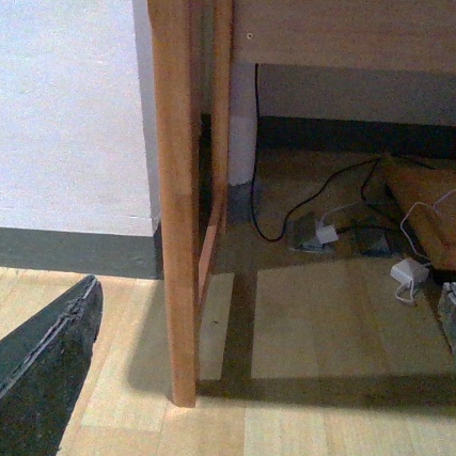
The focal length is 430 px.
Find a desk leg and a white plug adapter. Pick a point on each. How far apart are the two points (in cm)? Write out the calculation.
Desk leg: at (171, 179), depth ≈ 43.8 cm
White plug adapter: at (409, 271), depth ≈ 92.4 cm
Offset in the image plane ≈ 47.9 cm
Depth offset = 92.4 − 43.8 = 48.6 cm
Distance = √(offset in the image plane² + depth offset²) = √(47.9² + 48.6²) = 68.2 cm
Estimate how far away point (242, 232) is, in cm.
105.9
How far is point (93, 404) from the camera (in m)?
0.653
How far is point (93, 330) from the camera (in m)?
0.096
